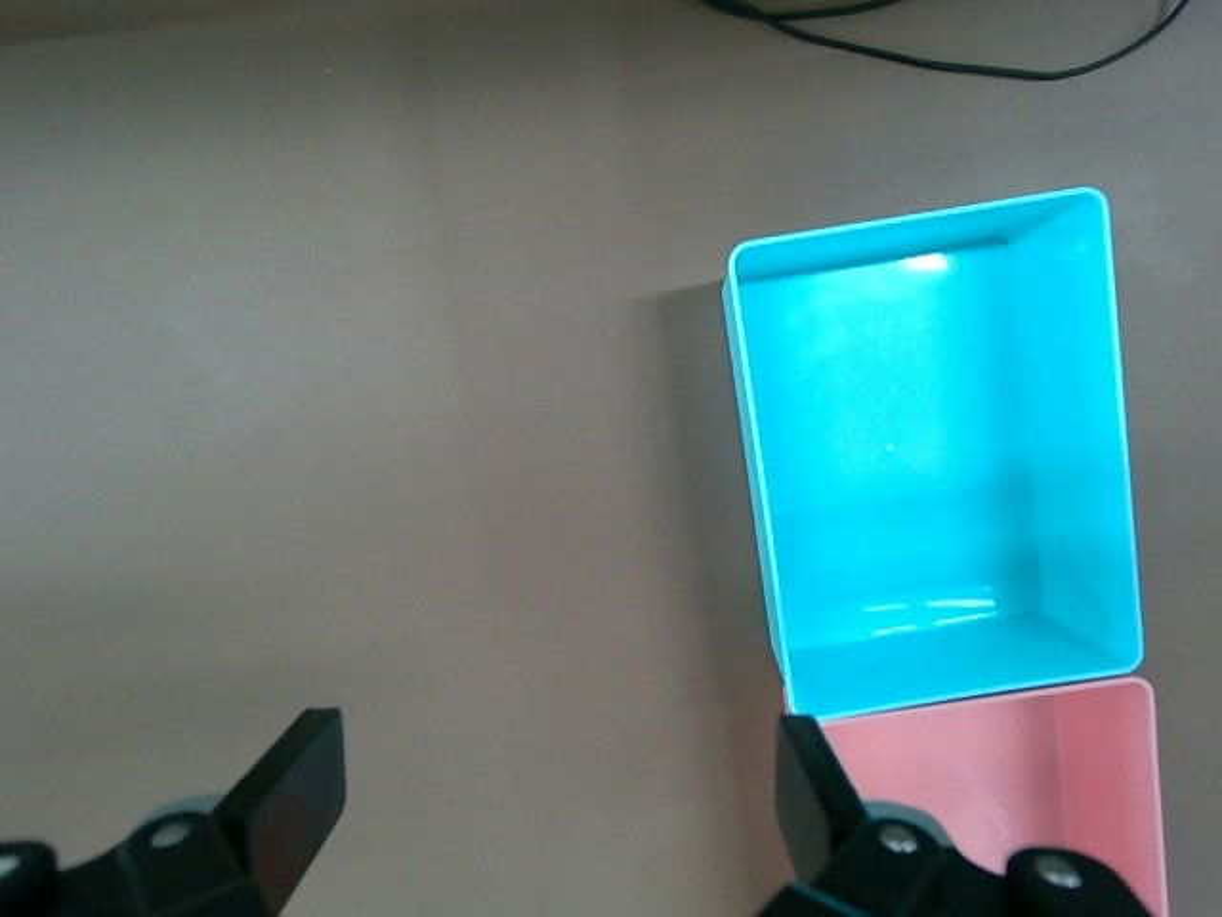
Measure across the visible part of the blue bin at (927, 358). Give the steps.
Real size ≈ 24.3 cm
Edge pixels: (751, 482), (1124, 429)
Apparent size = √((1124 − 751)² + (482 − 429)²) = 377 px
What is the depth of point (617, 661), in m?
0.590
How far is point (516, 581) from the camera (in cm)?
58.3
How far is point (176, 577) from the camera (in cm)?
58.3
